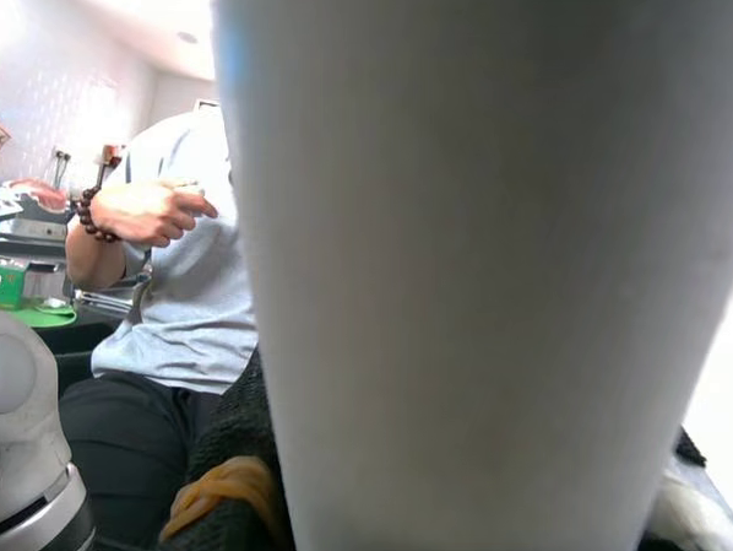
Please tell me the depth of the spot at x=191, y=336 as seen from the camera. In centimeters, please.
88.6

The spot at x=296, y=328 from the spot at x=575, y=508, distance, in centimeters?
4.3

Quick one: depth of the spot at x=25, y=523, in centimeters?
23.1

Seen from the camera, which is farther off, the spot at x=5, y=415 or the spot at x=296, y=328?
spot at x=5, y=415

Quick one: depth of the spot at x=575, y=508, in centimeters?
6.3

